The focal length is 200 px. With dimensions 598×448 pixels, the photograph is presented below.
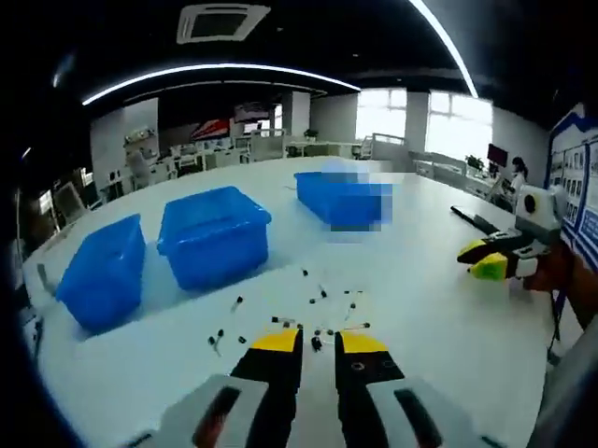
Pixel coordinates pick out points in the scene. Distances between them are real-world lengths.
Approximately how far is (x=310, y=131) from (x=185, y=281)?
4.893 m

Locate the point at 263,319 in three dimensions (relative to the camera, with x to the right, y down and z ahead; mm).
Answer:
(-42, 64, 151)

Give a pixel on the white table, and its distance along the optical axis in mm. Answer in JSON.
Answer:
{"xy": [420, 317], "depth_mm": 151}

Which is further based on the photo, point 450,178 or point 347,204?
point 450,178

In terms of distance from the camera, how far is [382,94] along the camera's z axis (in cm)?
385.1

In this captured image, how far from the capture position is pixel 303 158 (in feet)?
3.504

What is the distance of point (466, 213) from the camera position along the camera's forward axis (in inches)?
15.31

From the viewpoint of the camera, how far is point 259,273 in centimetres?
20.2

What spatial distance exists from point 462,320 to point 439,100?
5.114 meters

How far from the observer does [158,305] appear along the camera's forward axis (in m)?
0.145

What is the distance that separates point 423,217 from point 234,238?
36.4 centimetres

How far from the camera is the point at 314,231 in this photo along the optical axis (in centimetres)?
28.7

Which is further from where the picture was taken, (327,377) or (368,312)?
(368,312)

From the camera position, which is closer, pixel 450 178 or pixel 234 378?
pixel 234 378

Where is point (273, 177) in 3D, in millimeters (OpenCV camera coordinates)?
(-128, -208, 598)

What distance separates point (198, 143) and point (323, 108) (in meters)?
3.893

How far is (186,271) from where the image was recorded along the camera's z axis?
163 millimetres

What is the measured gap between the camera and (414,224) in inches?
12.89
